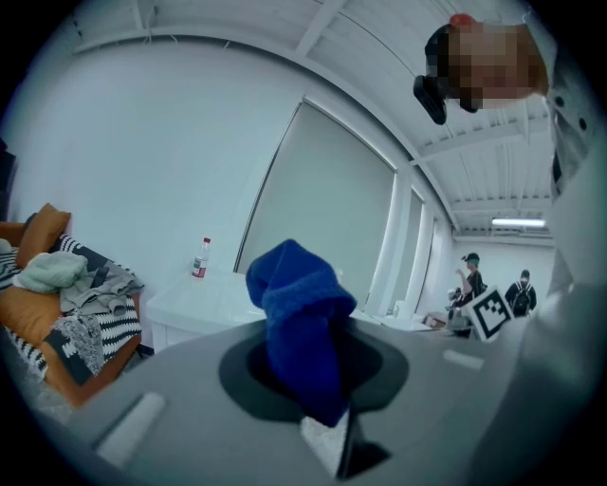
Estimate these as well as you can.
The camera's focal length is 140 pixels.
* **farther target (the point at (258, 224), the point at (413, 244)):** The point at (413, 244).
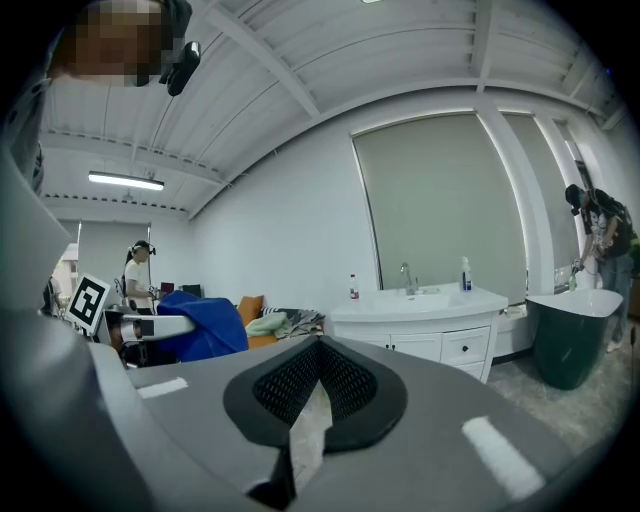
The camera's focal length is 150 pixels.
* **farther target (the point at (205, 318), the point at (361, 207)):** The point at (361, 207).
